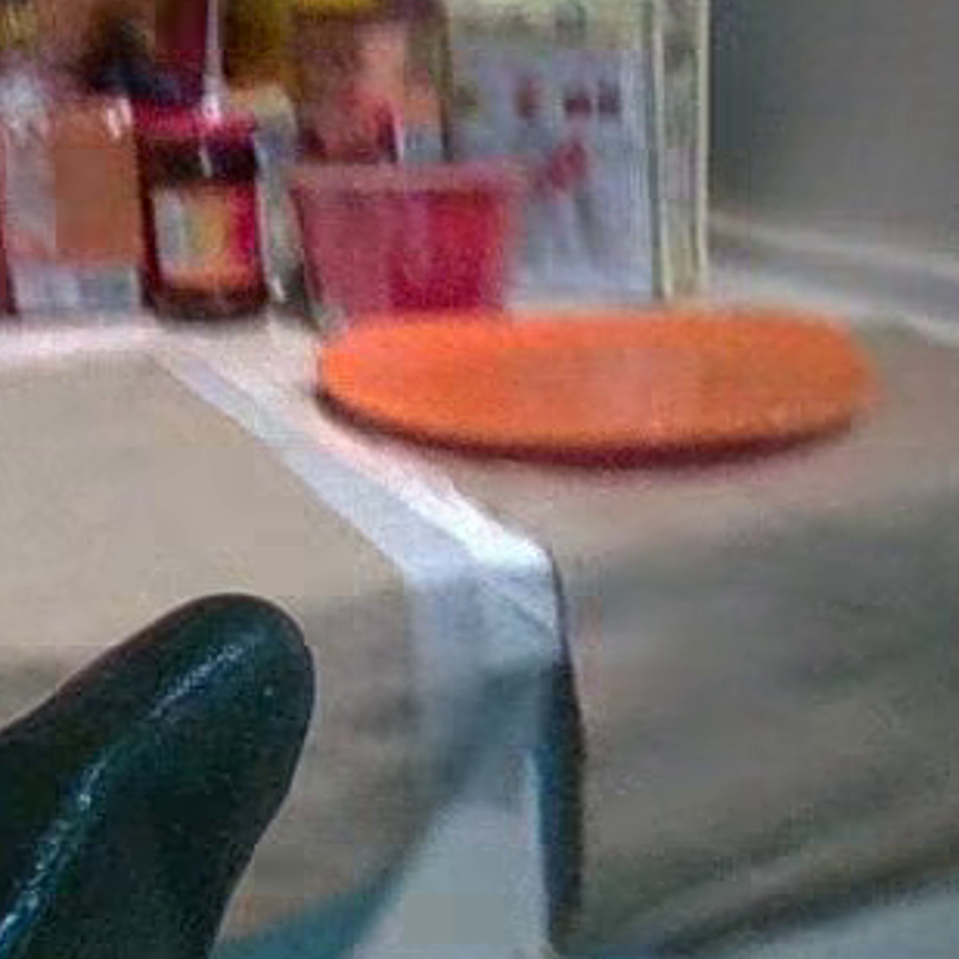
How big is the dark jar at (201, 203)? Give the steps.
Real size: about 10.4 cm
Endpoints: (197, 106), (207, 317)
Size in the image = sqrt((207 - 197)^2 + (317 - 106)^2) = 211 px
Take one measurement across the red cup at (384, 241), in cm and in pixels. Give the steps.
Real size: about 10.7 cm
Endpoints: (303, 243), (517, 240)
Size in the image = sqrt((517 - 303)^2 + (243 - 240)^2) = 214 px
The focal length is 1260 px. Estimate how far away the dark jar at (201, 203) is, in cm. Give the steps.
Depth = focal length * real size / size in the image = 1260 * 10.4 / 211 = 62.1 cm
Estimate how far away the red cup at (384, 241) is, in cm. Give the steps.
Depth = focal length * real size / size in the image = 1260 * 10.7 / 214 = 63.0 cm
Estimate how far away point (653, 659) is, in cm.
38.0
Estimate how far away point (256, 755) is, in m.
0.096
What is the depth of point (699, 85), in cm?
70.4
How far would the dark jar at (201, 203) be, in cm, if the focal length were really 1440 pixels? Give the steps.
Depth = focal length * real size / size in the image = 1440 * 10.4 / 211 = 71.0 cm
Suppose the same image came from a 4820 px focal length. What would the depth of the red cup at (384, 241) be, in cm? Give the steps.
Depth = focal length * real size / size in the image = 4820 * 10.7 / 214 = 241.0 cm
